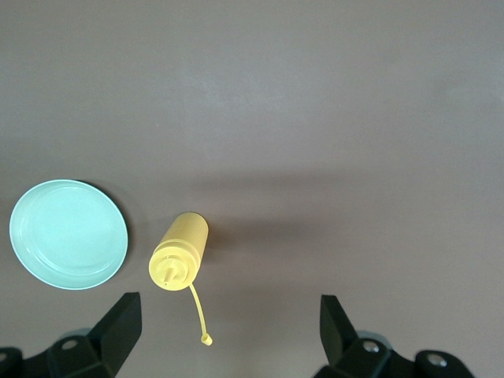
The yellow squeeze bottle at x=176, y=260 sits 38.2 cm from the camera.
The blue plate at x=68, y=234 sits 53.7 cm from the camera.
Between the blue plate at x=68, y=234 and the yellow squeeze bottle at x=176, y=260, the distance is 27.9 cm.
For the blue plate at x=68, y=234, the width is 19.5 cm.
